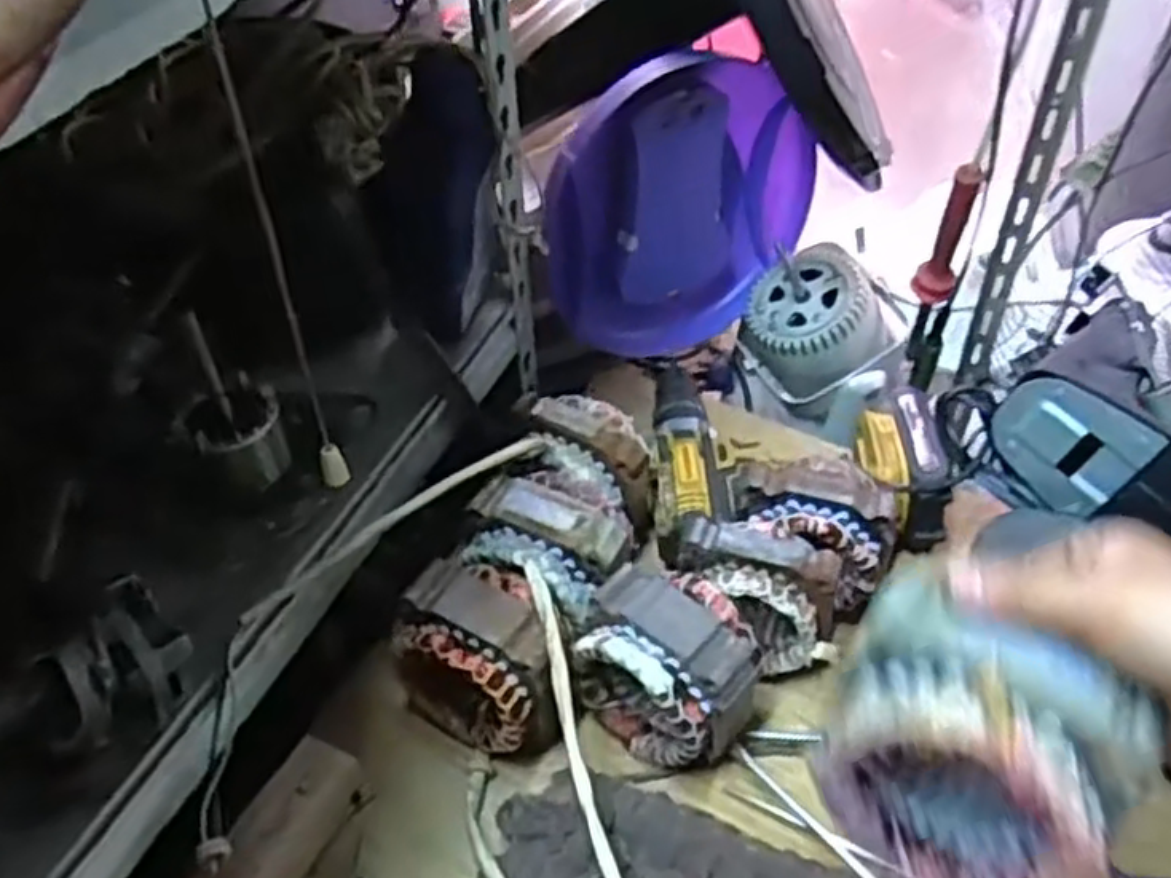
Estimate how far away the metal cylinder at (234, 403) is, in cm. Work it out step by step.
Endpoints: (190, 310), (262, 494)
Real size ~ 12.2 cm
Size in pixels = sqrt((262 - 190)**2 + (494 - 310)**2) = 198 px
Focal length ~ 1040 px
Depth = focal length * real size / size in pixels = 1040 * 12.2 / 198 = 64.1 cm
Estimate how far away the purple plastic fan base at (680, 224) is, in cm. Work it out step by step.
Endpoints: (680, 50), (680, 356)
Real size ~ 26.5 cm
Size in pixels = 356 - 50 = 306 px
Depth = focal length * real size / size in pixels = 1040 * 26.5 / 306 = 90.1 cm
